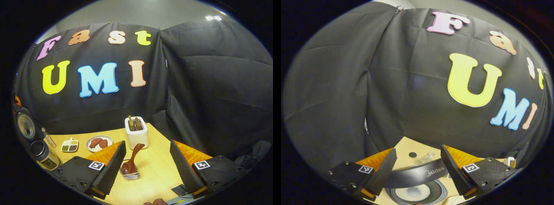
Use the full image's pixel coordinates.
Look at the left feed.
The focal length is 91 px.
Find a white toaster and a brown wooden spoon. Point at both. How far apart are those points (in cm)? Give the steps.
White toaster: pixel (136, 133), depth ≈ 47.4 cm
Brown wooden spoon: pixel (133, 157), depth ≈ 31.4 cm
Offset across the image ≈ 6.8 cm
Depth offset = 47.4 - 31.4 = 16.0 cm
Straight-line distance = sqrt(offset across the image^2 + depth offset^2) = sqrt(6.8^2 + 16.0^2) = 17.4 cm
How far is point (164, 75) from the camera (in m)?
1.039
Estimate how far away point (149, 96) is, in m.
1.045
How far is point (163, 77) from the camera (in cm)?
104.2
